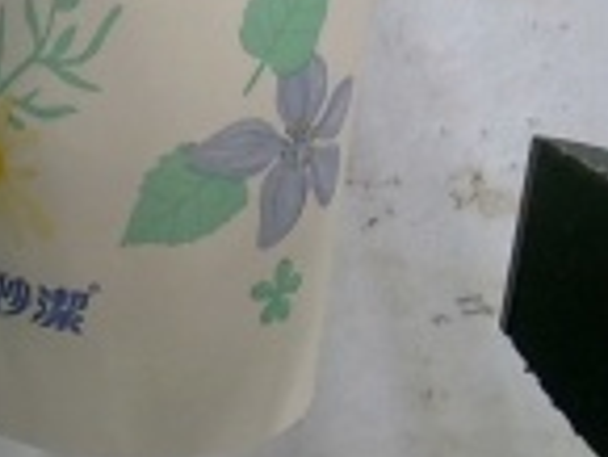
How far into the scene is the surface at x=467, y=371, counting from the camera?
Roughly 215 mm.
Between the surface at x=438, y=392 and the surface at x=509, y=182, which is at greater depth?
The surface at x=509, y=182, it's more distant.
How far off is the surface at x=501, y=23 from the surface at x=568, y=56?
They're about 20 mm apart.
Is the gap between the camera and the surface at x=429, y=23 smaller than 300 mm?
yes
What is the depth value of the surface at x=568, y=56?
Approximately 269 mm.
